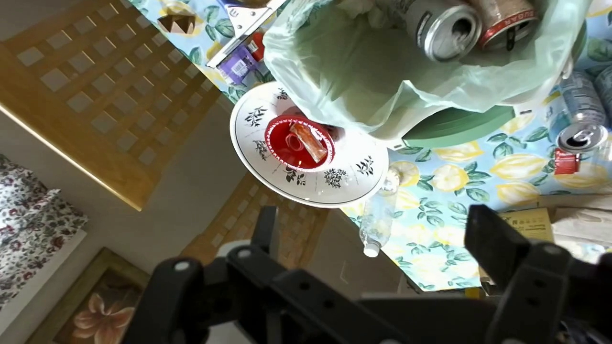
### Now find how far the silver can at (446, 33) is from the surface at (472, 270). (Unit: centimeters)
74.8cm.

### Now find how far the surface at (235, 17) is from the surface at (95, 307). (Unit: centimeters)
103.5cm.

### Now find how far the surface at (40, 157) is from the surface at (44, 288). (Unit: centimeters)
40.0cm.

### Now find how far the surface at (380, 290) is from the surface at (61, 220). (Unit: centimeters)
163.6cm.

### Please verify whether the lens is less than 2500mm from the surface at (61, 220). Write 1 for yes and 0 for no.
1

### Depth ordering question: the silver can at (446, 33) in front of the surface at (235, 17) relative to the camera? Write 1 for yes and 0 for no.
1

